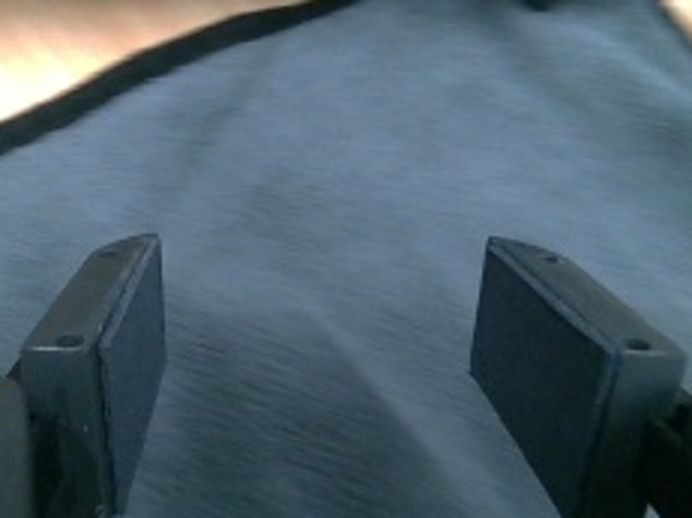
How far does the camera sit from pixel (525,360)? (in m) 0.092 meters
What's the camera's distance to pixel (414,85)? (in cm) 18.4 centimeters
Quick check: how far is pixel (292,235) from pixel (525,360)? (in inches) 2.8 inches
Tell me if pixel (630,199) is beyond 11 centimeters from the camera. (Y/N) Y
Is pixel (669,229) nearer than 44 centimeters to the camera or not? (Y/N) Y
